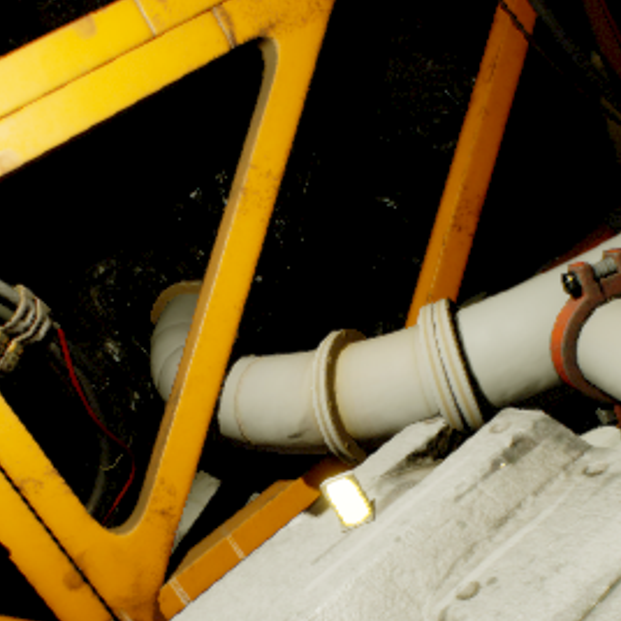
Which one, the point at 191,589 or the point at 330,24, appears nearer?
the point at 191,589

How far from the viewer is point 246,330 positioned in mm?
5551

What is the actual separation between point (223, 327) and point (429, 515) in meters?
1.64

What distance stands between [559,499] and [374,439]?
1029 millimetres

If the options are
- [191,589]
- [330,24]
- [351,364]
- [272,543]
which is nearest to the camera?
[272,543]

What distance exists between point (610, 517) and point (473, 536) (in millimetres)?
421

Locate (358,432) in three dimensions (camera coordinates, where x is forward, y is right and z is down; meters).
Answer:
(3.26, 0.20, 0.56)

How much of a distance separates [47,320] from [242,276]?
3.19 feet

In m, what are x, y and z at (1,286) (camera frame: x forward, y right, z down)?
(3.32, -1.40, -0.09)

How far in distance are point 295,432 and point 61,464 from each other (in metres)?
2.29

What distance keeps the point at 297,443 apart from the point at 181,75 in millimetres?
1823

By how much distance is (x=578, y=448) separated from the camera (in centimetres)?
258

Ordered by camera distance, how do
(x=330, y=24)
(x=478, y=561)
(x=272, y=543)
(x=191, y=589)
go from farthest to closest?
(x=330, y=24), (x=191, y=589), (x=272, y=543), (x=478, y=561)

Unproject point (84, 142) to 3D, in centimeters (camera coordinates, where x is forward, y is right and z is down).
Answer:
(513, -152, -107)

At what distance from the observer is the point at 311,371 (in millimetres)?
3368

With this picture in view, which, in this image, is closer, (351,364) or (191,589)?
(351,364)

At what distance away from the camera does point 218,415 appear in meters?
3.72

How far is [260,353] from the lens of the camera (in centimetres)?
557

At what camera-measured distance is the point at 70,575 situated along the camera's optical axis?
3.26 meters

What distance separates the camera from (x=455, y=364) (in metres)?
2.97

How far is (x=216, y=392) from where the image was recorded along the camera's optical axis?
3674 mm

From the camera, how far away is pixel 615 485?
232 centimetres
